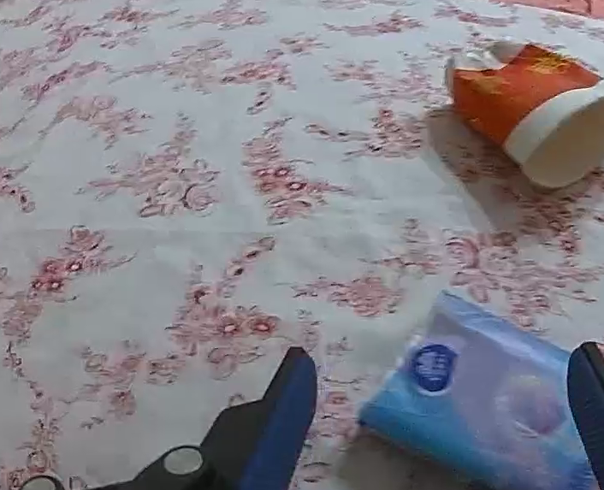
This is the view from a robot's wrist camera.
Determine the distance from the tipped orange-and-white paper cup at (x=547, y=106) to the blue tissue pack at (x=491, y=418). roughly 14 cm
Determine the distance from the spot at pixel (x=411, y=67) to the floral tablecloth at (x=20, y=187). roughly 23 cm
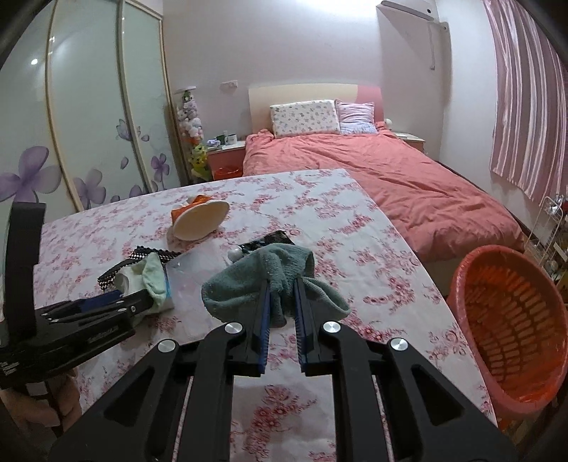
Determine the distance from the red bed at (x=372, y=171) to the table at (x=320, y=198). roughly 95 cm
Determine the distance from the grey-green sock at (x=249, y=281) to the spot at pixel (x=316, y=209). roughly 23 cm
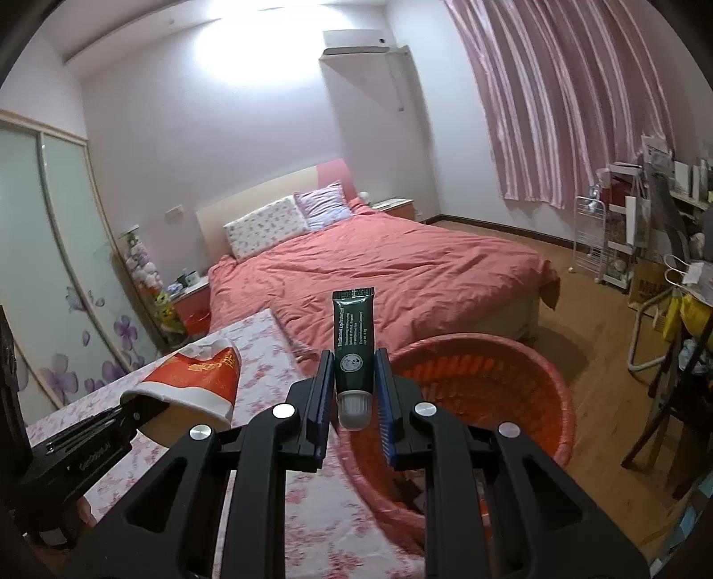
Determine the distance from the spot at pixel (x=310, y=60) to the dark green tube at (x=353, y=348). roughly 297 cm
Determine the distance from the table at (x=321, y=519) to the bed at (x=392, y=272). roughly 104 cm
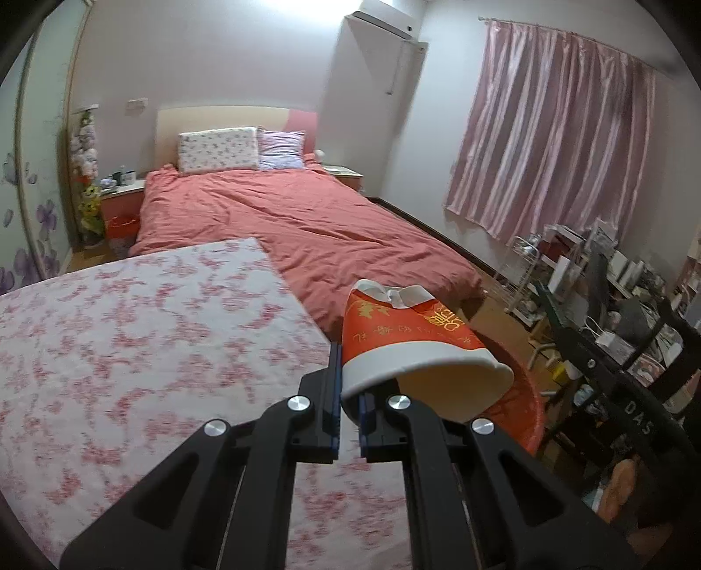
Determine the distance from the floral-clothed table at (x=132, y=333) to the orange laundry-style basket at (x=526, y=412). roughly 56 cm
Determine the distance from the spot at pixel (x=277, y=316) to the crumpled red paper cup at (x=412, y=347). roughly 28 cm
